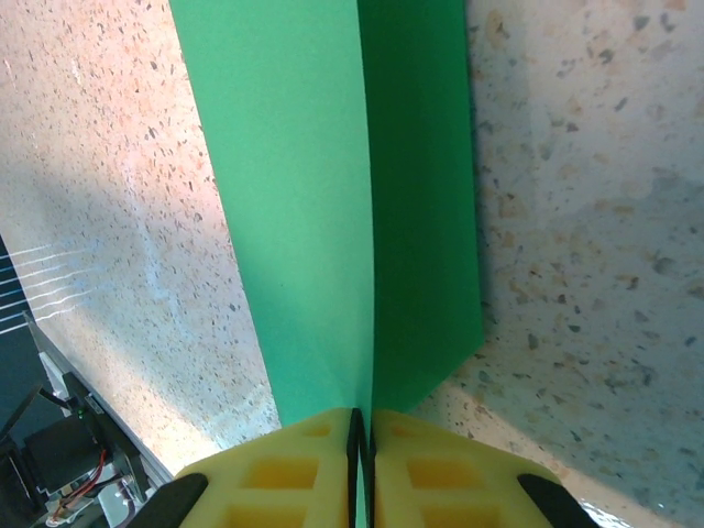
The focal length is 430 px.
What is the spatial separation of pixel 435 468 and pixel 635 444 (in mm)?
39

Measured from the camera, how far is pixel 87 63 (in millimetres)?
187

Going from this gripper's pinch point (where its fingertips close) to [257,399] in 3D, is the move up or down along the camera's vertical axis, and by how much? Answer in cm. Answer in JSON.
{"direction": "down", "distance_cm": 2.1}

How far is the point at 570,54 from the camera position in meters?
0.06

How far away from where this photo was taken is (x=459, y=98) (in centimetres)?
7.4

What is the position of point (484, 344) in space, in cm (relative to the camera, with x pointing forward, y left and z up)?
(9.3, -2.8, -1.6)

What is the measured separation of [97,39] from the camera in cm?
17.2

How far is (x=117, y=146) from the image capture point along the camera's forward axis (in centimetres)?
19.4

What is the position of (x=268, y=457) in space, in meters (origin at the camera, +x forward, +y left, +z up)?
(0.069, 0.014, -0.030)

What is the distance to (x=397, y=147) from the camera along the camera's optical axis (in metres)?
0.07

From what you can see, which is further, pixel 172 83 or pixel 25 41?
pixel 25 41

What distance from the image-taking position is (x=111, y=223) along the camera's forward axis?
0.773 feet

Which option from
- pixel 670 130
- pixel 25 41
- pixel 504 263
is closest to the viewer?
pixel 670 130

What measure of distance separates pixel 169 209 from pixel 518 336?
147 millimetres

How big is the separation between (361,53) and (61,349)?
0.60 m

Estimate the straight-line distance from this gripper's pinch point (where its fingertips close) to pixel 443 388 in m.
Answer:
0.03

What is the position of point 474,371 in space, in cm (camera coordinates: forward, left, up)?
(9.7, -2.7, -2.3)

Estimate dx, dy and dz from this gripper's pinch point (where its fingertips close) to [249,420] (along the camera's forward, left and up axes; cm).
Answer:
(10.2, 4.9, -3.4)

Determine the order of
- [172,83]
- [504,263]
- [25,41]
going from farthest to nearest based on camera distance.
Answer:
[25,41], [172,83], [504,263]

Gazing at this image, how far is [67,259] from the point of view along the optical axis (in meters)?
0.34

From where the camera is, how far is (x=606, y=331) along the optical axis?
7.4 cm

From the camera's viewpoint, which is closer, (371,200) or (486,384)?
(371,200)

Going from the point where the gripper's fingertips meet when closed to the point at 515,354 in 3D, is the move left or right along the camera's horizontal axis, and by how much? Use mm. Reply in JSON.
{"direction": "right", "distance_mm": 32}

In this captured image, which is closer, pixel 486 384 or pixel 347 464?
pixel 347 464

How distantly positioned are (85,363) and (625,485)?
490 mm

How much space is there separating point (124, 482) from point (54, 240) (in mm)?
268

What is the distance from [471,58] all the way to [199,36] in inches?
3.07
